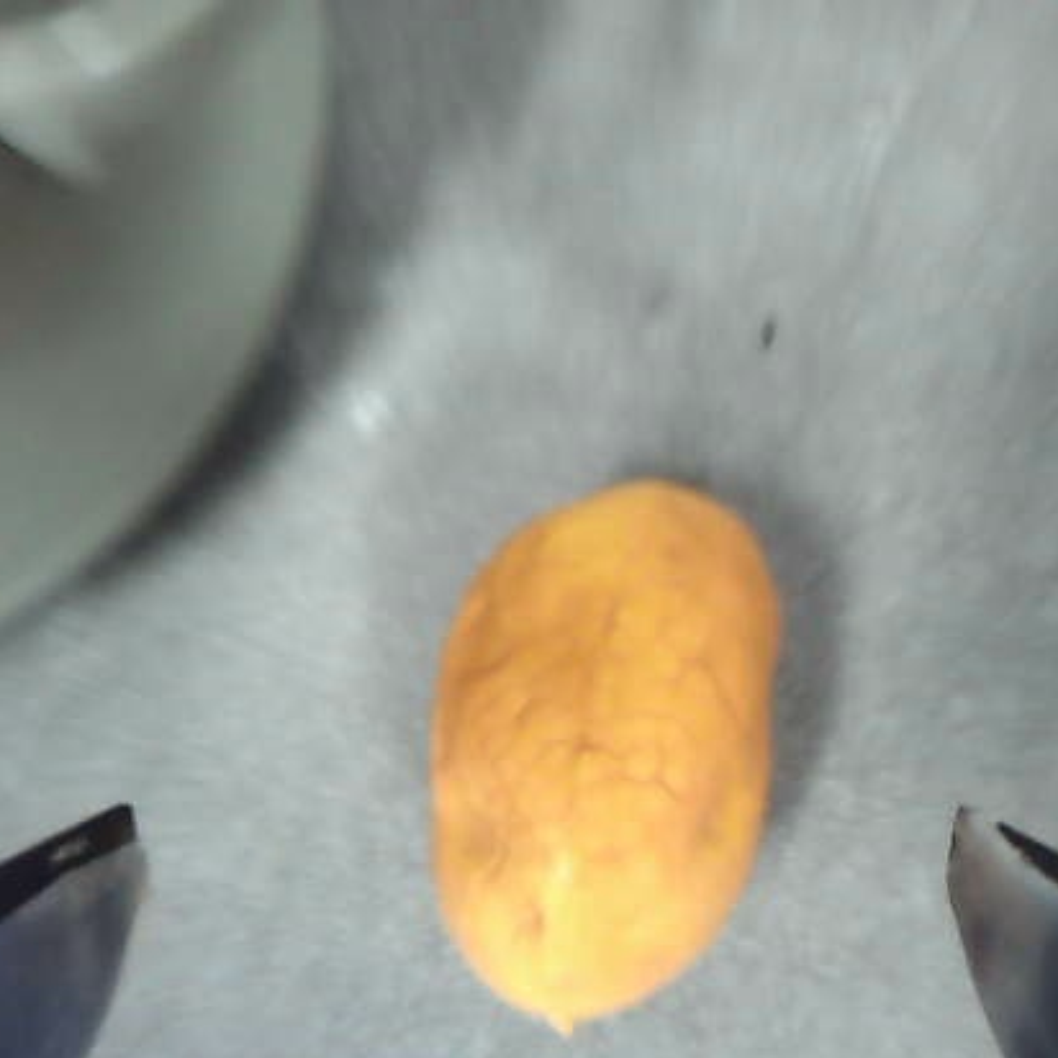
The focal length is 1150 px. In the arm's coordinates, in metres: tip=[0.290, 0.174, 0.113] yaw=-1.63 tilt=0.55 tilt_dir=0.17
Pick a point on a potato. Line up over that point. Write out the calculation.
Potato: at (602, 740)
Going straight down, the gripper lands at: (589, 829)
Gap right in the picture ≈ 0.002 m
Gap up in the picture ≈ 0.014 m
Picture right, in the arm's axes = (cos(yaw), sin(yaw)) = (cos(-1.63), sin(-1.63)) = (-0.059, -0.998)
Picture up, in the arm's axes = (-sin(yaw), cos(yaw)) = (0.998, -0.059)
Move = gap right × picture right + gap up × picture up = 0.002 × (-0.059, -0.998) + 0.014 × (0.998, -0.059) = (0.014, -0.003) m
Target = tip + move = (0.290, 0.174) + (0.014, -0.003) = (0.304, 0.171) m
Length of the move = √(0.014² + (-0.003)²) = 0.014 m
Lined up before the move (within 0.02 m)? 0.014 < 0.02, so yes
